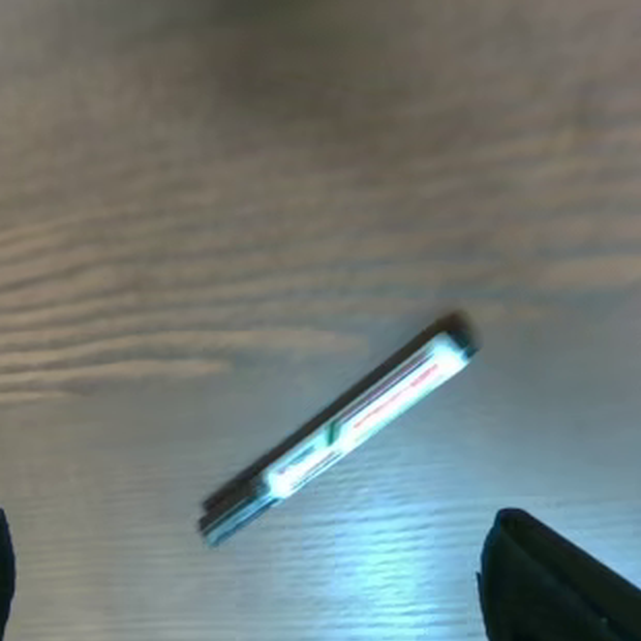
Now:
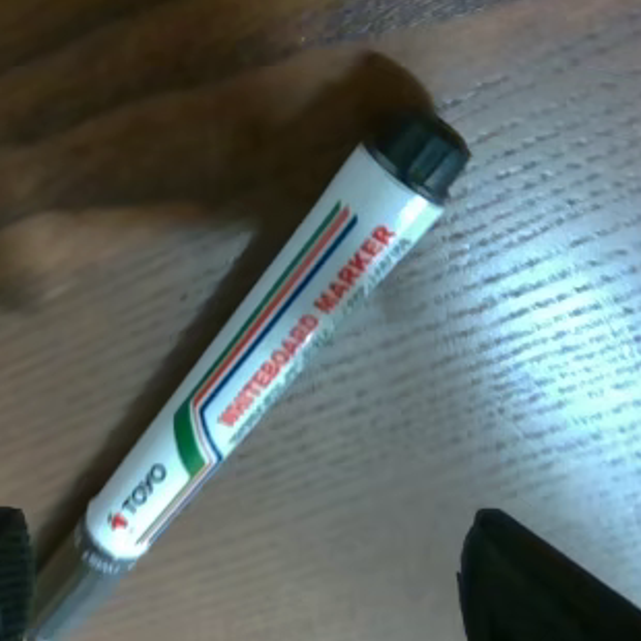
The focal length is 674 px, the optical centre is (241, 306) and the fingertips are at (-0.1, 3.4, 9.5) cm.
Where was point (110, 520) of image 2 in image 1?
[279, 470]
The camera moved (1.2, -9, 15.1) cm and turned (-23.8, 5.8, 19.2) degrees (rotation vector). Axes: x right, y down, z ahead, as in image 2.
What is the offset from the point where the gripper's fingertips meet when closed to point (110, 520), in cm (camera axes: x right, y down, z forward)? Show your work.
Match in image 1: (279, 470)
Lens distortion: small
Corrected for the turn = (279, 470) rotated by (23.8, -5.8, -19.2) degrees = (215, 181)
Disparity in y = 181 - 520 = -339 px
Pixels from centre = 181 - 306 = -125 px
Depth = (focal length · move down - pixels from centre · move ahead) / disparity = (674 · (-9) - (-125) · 15.1) / (-339) = (-6066 - (-1887.5)) / (-339) = -4178.5 / (-339) = 12.3 cm
Right of the camera = (x - centre x) · depth / focal length = (110 - 241) · 12.3 / 674 = -2.4 cm
Down from the camera = (y - centre y) · depth / focal length = (520 - 306) · 12.3 / 674 = 3.9 cm
Offset = (right, down, depth) - fingertips = (-2.4, 3.9, 12.3) - (-0.1, 3.4, 9.5) = (-2.3, 0.5, 2.8) cm
Between the fingers? no
